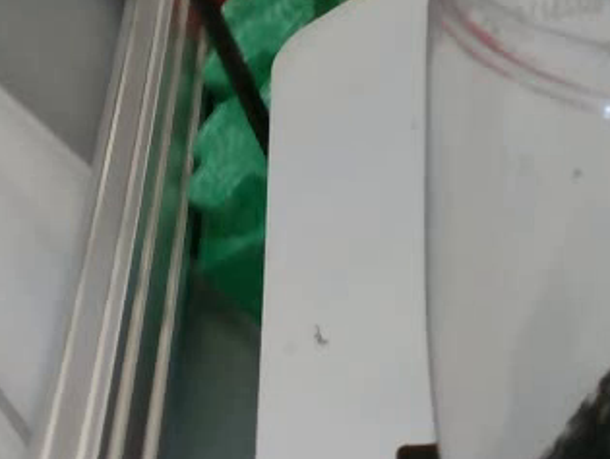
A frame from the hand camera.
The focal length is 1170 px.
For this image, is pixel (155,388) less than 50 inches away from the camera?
yes
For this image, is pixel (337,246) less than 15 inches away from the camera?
no
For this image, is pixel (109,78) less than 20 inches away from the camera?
no
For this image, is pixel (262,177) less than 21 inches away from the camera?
no
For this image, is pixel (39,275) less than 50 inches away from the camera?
yes
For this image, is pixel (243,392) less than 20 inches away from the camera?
no
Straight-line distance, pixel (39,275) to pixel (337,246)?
11.1 inches
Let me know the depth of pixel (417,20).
29.6 inches
